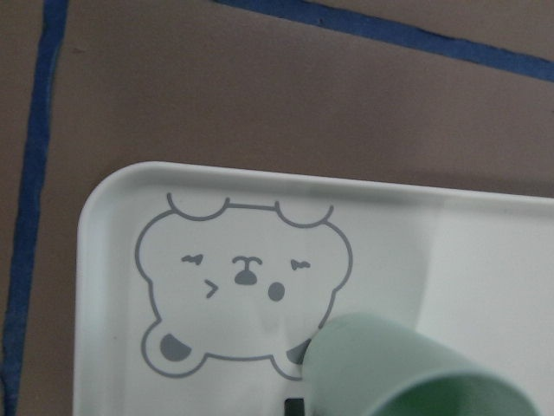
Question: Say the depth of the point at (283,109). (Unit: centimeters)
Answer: around 18.5 centimeters

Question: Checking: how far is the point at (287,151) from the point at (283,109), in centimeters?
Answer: around 1.9 centimeters

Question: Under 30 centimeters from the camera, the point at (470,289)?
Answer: yep

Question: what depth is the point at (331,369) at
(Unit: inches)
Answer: around 6.6 inches

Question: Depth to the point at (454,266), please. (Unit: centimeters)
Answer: around 20.5 centimeters

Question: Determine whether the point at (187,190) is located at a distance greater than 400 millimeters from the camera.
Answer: nope

